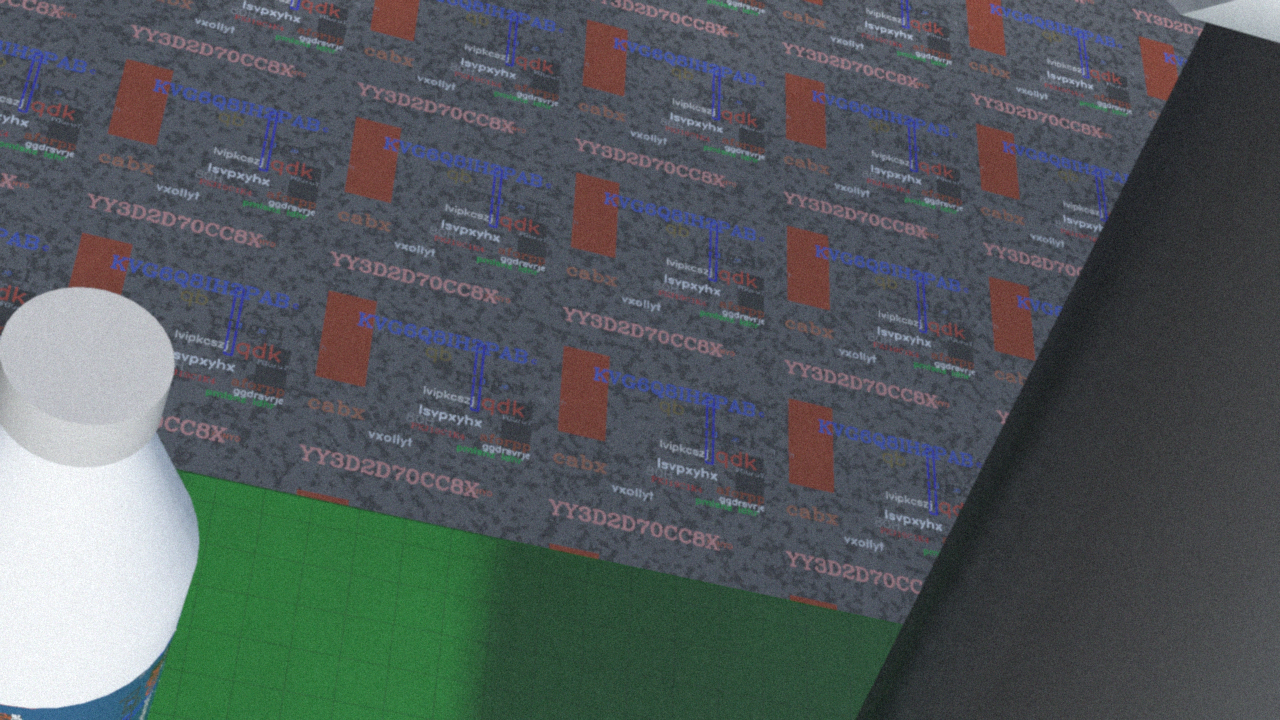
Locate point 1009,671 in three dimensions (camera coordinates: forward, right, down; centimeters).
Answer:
(30.8, 4.9, 4.2)

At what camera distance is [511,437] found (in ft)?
5.30

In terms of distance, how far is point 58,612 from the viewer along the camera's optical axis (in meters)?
0.42

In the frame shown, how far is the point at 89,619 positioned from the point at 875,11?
1.68m

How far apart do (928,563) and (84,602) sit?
50.69 inches

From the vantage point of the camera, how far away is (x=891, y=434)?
173.3 cm

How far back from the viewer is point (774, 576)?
161.6 centimetres

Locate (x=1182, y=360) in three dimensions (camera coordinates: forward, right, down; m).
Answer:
(0.280, 0.066, 0.000)

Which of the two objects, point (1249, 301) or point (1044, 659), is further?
point (1044, 659)

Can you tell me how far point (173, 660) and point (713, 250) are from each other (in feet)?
4.04

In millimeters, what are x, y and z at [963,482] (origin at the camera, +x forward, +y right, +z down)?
(1727, 243, 92)

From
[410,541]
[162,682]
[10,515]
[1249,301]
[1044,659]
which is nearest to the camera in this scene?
[1249,301]

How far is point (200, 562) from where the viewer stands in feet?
1.97

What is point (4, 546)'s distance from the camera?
415 mm

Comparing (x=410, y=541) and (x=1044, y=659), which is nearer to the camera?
(x=1044, y=659)

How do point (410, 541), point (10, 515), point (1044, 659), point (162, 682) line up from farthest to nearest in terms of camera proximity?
point (410, 541), point (162, 682), point (10, 515), point (1044, 659)

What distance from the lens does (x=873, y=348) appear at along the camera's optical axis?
5.846 ft

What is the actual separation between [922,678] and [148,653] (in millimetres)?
181

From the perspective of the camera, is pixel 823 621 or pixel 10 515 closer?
pixel 10 515

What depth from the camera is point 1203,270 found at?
27.6 centimetres

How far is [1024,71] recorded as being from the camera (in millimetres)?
2048

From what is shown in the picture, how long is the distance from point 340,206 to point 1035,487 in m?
1.42
